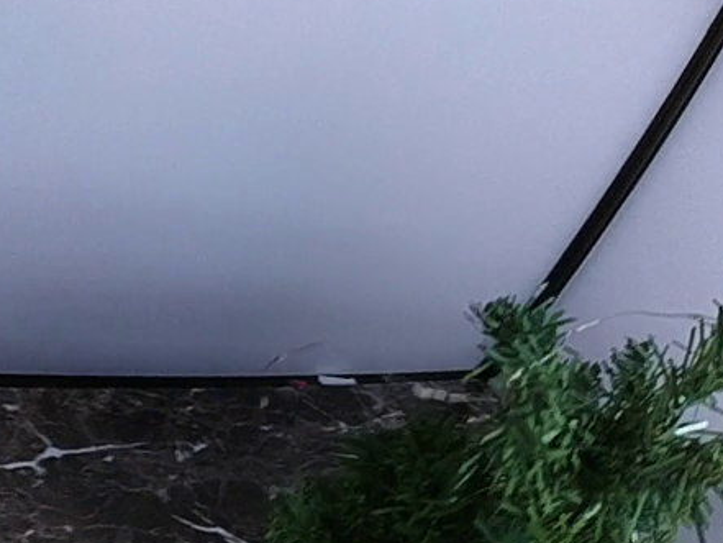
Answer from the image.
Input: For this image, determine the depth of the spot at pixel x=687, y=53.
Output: Looking through the camera, the spot at pixel x=687, y=53 is about 79.4 centimeters away.
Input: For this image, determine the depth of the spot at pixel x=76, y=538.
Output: Looking through the camera, the spot at pixel x=76, y=538 is about 40.4 centimeters away.
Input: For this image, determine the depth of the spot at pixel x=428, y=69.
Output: Looking through the camera, the spot at pixel x=428, y=69 is about 58.0 centimeters away.
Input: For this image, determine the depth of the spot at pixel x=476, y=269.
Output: Looking through the camera, the spot at pixel x=476, y=269 is about 85.6 centimeters away.
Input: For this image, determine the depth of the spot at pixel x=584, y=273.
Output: Looking through the camera, the spot at pixel x=584, y=273 is about 96.5 centimeters away.
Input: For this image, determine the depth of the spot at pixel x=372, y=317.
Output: Looking through the camera, the spot at pixel x=372, y=317 is about 79.5 centimeters away.
